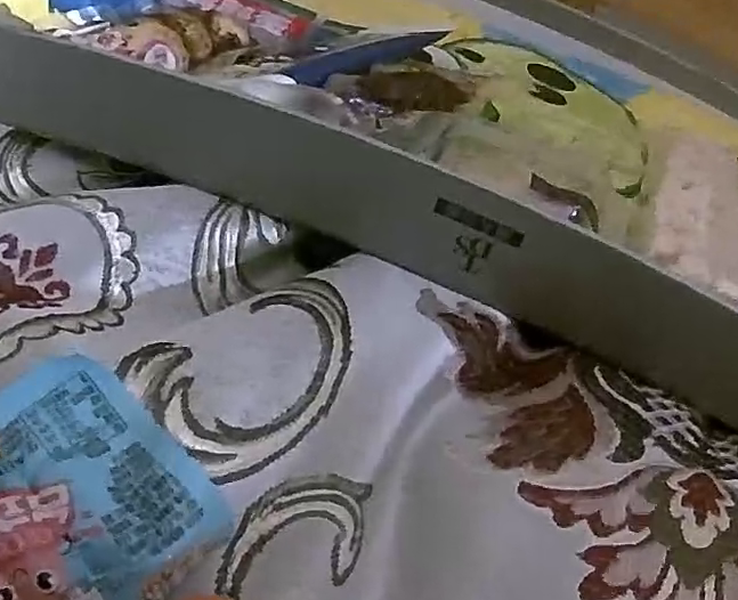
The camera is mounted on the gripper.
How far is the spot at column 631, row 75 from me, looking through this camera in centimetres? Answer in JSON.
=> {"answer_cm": 42.4}
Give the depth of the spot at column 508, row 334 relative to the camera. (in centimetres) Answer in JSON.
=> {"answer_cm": 23.1}
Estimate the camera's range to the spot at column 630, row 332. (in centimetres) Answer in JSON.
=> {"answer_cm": 22.1}
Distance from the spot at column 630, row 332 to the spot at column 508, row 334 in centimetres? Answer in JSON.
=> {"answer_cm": 3.3}
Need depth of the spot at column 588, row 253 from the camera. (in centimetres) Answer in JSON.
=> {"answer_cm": 21.5}
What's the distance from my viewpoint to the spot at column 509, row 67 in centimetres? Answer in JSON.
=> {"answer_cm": 40.5}
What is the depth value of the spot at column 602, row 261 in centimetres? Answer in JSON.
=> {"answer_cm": 21.4}
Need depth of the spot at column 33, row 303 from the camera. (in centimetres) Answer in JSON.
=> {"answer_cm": 20.7}
